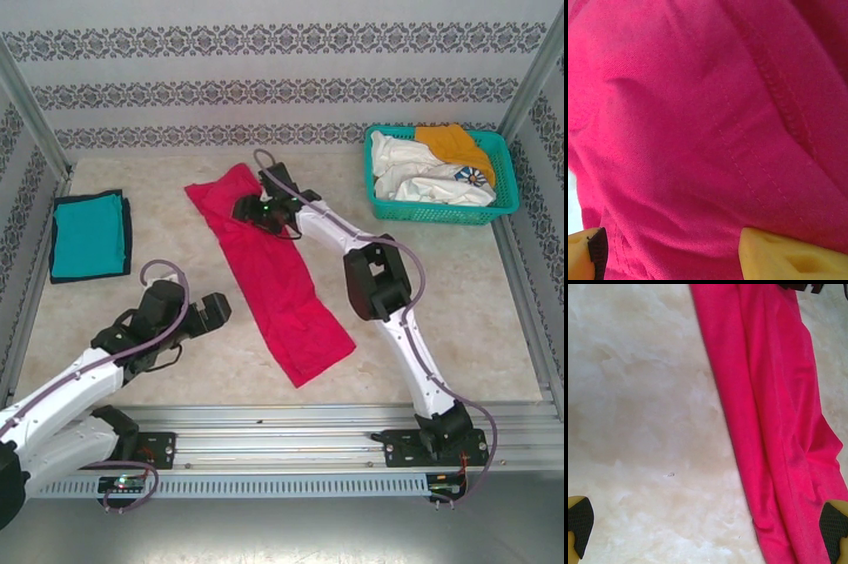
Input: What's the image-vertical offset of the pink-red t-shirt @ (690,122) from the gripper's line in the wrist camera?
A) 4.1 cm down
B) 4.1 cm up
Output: B
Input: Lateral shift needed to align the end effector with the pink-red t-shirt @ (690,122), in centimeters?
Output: 0.7 cm to the right.
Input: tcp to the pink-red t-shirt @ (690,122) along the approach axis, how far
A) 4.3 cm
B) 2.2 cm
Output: B
